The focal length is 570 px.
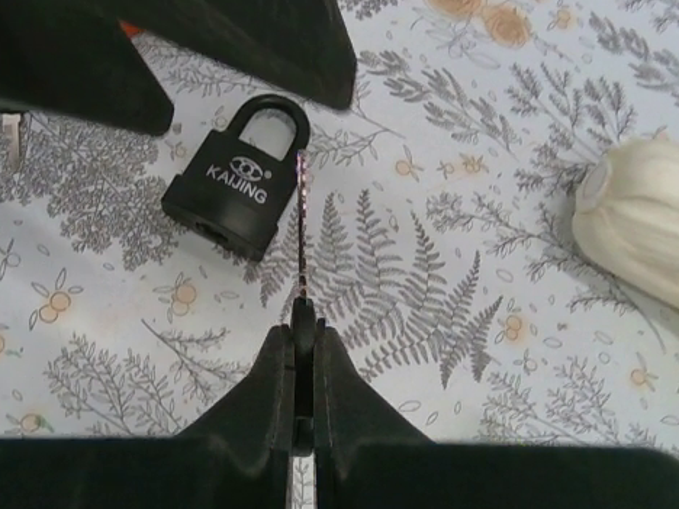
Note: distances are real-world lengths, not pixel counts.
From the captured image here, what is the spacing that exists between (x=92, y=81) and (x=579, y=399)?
284mm

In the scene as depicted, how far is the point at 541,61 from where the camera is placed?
1.198 feet

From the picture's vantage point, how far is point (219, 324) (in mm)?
286

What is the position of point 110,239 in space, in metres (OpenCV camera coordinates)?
(-0.117, -0.007, 0.285)

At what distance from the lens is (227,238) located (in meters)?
0.277

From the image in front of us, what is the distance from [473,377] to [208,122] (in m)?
0.199

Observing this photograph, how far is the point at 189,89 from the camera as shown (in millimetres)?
314

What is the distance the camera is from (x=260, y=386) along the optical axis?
101 millimetres

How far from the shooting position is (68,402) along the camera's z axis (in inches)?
10.36

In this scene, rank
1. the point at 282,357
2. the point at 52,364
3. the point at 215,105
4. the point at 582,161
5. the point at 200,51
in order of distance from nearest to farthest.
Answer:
the point at 200,51 → the point at 282,357 → the point at 52,364 → the point at 215,105 → the point at 582,161

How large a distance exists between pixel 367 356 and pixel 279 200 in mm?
92

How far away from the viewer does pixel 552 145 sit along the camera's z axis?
35.1 centimetres

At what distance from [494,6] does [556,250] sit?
16.1 cm

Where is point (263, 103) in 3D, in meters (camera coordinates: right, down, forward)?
(-0.041, -0.081, 0.307)

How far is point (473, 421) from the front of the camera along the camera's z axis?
0.300 metres

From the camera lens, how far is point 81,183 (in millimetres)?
289

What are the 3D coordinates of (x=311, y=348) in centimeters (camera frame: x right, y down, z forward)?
(-0.6, 2.1, 12.7)

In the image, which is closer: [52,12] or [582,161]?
[52,12]

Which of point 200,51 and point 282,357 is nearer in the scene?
point 200,51

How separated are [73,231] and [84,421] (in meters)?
0.094

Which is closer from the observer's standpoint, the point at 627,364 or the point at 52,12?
the point at 52,12

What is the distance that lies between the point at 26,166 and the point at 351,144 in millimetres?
173

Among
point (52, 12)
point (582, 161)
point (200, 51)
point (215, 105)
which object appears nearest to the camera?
point (200, 51)
